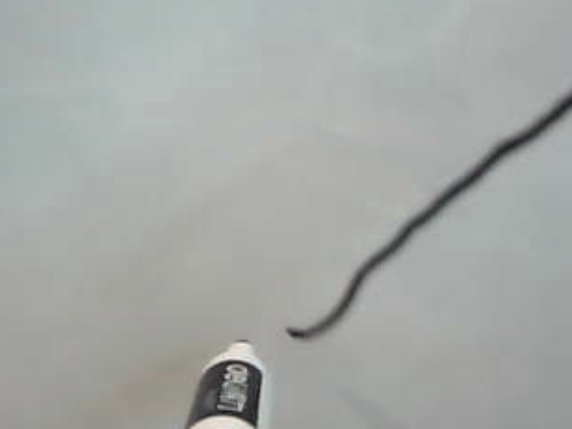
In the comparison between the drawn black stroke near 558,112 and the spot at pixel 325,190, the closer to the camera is the drawn black stroke near 558,112.
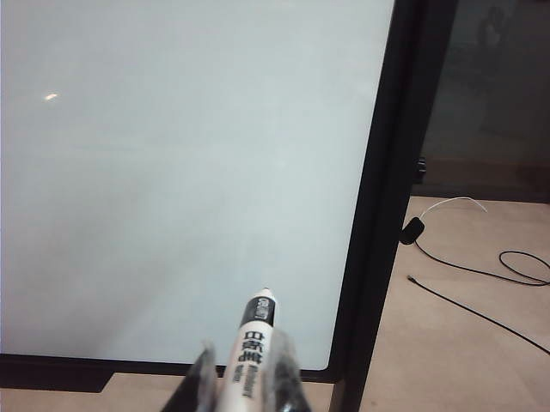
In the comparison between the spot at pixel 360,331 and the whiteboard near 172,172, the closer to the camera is the whiteboard near 172,172.
